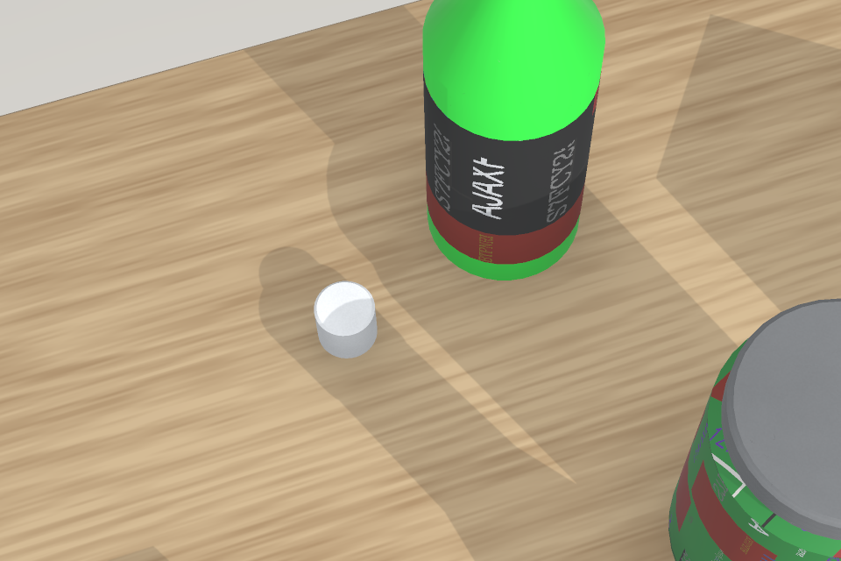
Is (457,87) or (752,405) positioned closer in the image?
(752,405)

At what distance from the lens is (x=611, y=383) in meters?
0.659

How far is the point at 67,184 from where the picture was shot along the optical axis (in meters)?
0.707

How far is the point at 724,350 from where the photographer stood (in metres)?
0.665

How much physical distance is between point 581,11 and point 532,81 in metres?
0.031

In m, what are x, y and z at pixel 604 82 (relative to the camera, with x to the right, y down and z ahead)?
(0.084, -0.090, 0.726)

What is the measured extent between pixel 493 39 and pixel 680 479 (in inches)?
7.16

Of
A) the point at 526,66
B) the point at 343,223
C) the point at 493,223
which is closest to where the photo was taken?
the point at 526,66

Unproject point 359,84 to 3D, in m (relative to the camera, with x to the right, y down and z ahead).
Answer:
(-0.028, -0.089, 0.728)

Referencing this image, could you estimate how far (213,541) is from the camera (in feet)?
2.072

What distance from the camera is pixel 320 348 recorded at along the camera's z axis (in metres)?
0.669

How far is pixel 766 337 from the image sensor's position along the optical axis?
20.55 inches

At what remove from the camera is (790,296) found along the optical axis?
0.676m

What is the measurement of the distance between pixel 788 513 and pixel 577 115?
0.549 feet

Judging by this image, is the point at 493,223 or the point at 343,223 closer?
the point at 493,223

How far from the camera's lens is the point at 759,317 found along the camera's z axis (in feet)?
2.203

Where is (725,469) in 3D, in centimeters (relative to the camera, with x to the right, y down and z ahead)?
(10.0, 6.2, 52.1)

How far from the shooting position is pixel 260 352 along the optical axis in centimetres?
66.8

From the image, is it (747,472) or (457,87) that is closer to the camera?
(747,472)

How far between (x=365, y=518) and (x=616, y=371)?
0.121 meters

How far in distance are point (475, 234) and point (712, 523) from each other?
0.536ft

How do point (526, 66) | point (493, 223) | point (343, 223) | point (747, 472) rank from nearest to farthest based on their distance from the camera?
point (747, 472), point (526, 66), point (493, 223), point (343, 223)

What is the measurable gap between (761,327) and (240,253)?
0.830 ft
